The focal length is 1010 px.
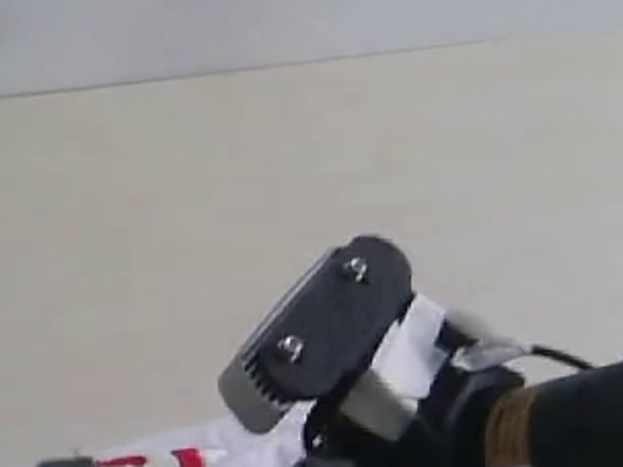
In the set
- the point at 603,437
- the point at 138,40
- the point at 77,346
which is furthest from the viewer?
the point at 138,40

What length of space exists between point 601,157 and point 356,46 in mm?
188

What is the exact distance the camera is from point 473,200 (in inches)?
26.55

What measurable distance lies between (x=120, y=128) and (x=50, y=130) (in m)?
0.044

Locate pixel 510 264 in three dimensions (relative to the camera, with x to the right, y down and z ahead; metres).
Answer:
(0.122, 0.019, 0.645)

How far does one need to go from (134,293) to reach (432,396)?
245mm

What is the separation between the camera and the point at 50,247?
545 mm

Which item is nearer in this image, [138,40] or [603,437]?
[603,437]

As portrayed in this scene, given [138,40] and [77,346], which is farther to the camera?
[138,40]

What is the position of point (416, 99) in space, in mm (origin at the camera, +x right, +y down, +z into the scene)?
(72, -94, 729)

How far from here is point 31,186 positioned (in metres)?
0.571

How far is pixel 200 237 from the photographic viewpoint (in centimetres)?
58.4

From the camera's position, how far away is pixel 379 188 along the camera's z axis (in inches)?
25.87

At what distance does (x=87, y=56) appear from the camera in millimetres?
614

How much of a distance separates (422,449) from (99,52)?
0.375m

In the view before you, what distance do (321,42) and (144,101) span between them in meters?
0.137

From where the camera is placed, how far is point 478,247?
2.120 feet

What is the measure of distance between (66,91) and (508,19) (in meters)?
0.346

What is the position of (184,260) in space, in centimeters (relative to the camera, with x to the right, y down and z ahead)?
(-7.2, 1.5, 56.8)

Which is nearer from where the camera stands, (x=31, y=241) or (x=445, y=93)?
(x=31, y=241)

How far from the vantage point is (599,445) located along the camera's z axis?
0.294 metres

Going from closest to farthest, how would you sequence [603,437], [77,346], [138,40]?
[603,437] < [77,346] < [138,40]

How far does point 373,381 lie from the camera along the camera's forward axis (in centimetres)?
33.6
